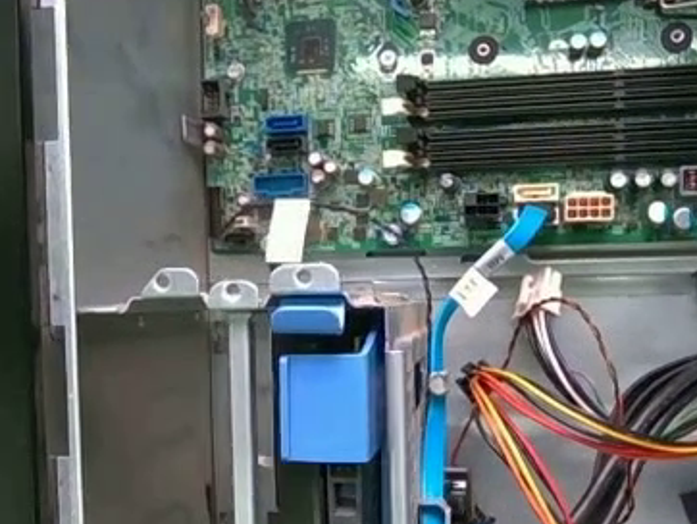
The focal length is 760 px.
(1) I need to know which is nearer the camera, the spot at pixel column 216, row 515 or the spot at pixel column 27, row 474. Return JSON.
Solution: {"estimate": "spot at pixel column 27, row 474"}
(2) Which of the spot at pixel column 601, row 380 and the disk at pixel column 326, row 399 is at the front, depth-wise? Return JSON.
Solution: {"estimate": "disk at pixel column 326, row 399"}
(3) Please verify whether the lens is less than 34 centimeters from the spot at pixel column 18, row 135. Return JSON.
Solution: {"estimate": true}
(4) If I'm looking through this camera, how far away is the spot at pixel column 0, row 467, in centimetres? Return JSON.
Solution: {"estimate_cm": 17.9}
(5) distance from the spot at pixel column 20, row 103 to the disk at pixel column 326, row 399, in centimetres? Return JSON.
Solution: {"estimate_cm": 10.1}
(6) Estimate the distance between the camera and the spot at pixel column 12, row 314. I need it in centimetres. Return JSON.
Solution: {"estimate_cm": 18.0}
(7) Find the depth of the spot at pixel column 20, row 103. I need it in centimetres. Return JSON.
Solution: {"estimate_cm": 18.2}
